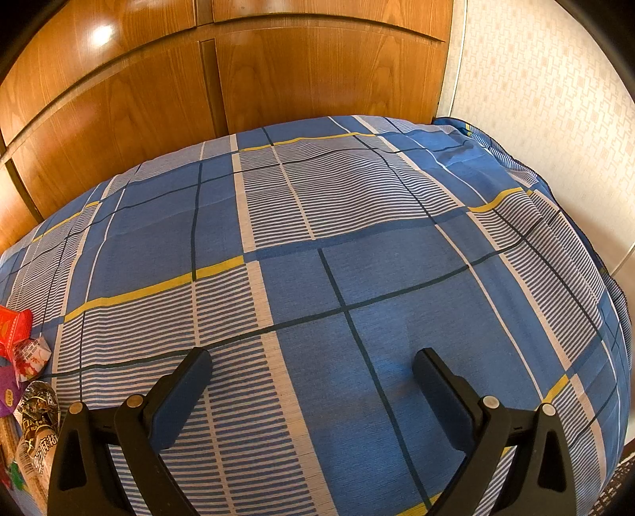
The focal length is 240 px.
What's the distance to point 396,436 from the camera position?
8.6 cm
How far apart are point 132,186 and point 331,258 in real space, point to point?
23.6 cm
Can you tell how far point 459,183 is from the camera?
19.5 cm
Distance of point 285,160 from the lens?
21.1 cm
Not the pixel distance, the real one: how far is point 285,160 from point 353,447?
22.6 cm
